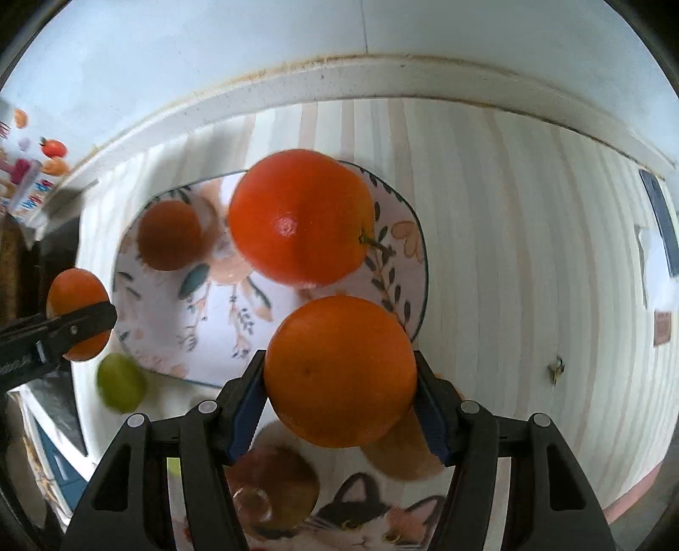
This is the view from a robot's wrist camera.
In camera coordinates, pixel (254, 108) has a depth of 21.0 cm.
The photo places pixel (124, 264) at a depth of 19.1 cm.
The z-distance from the camera to pixel (213, 85) is 17.8 cm.
Pixel (442, 292) has a depth from the camera of 17.0 cm.
Measured in 3D, the distance from pixel (442, 292) to pixel (254, 108) is 24.5 cm.
The 3D distance between pixel (213, 85) and pixel (364, 69) comes to 14.6 cm.
The depth of pixel (312, 76) is 17.5 cm.
